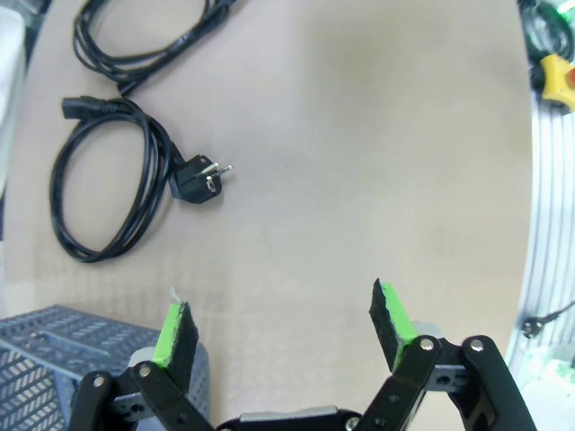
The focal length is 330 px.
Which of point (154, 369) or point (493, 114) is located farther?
point (493, 114)

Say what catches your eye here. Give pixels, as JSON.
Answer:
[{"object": "plug-ended cable", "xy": [193, 182]}]

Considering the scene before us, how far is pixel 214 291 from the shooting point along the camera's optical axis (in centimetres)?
28.4

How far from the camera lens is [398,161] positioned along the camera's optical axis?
10.80 inches

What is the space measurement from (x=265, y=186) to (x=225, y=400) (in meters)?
0.21

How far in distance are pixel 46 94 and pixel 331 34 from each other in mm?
326

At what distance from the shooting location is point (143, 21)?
28.0 centimetres

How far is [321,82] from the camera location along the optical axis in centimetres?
27.5

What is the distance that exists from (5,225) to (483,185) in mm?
536

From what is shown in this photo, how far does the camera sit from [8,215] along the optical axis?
29.3 centimetres

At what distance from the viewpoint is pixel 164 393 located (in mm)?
76

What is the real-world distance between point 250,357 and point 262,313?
0.152 feet

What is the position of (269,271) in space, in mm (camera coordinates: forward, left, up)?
(281, 16, -44)

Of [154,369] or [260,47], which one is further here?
[260,47]

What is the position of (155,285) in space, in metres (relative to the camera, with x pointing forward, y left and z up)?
(0.286, 0.124, -0.061)

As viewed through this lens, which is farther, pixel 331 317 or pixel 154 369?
pixel 331 317

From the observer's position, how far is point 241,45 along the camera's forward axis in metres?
0.28

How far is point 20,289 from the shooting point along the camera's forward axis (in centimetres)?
29.5
